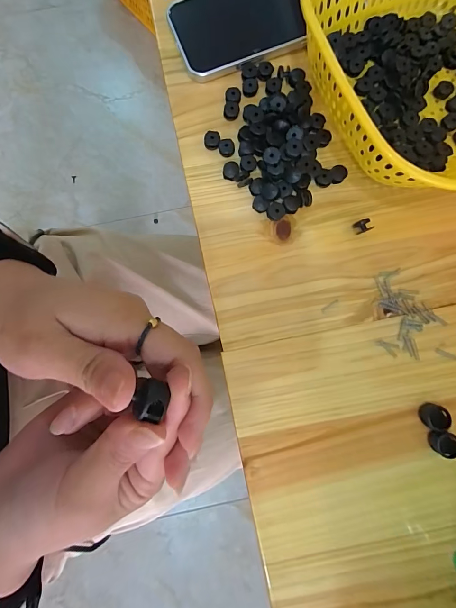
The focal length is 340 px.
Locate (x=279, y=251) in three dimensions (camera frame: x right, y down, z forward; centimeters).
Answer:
(4.0, -4.7, 27.5)

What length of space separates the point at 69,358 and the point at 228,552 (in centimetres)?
105.2

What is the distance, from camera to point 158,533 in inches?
39.83

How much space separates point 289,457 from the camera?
0.28 metres

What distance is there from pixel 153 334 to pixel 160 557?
105.8cm

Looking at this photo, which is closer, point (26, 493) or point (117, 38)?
point (26, 493)

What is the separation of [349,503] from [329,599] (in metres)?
0.06

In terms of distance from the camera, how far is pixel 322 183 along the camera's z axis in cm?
27.2

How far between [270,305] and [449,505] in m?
0.18

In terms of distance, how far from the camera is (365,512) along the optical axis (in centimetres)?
27.7

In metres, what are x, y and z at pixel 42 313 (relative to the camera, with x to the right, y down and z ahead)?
(-0.083, 0.002, 0.148)

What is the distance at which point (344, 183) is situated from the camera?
10.99 inches

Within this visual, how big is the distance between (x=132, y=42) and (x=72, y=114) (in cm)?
33.5

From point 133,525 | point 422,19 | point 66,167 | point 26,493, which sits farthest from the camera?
point 66,167

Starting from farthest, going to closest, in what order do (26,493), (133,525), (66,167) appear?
1. (66,167)
2. (133,525)
3. (26,493)

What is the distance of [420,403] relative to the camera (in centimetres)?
28.0

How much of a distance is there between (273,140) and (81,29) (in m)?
1.27

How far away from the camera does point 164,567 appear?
1.00 meters

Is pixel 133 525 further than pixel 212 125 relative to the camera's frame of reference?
Yes

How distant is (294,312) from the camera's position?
27.7cm

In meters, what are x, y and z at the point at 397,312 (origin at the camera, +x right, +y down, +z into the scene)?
(0.128, 0.000, 0.280)

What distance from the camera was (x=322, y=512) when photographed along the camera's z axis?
0.900 feet

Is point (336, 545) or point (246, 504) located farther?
point (246, 504)
